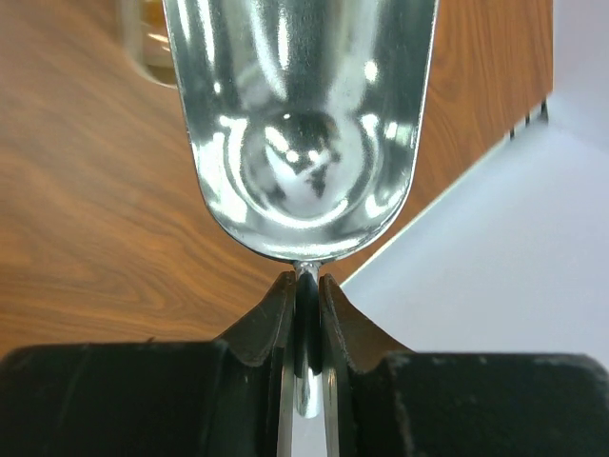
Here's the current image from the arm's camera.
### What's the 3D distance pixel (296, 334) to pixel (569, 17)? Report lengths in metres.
Best guess: 0.489 metres.

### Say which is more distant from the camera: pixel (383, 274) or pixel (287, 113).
I'd go with pixel (383, 274).

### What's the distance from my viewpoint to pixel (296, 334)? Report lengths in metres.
It's roughly 0.111 metres from the lens.

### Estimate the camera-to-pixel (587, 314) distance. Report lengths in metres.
Pixel (587, 314) sits about 0.429 metres away.

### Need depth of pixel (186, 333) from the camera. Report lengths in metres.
Estimated at 0.437 metres.

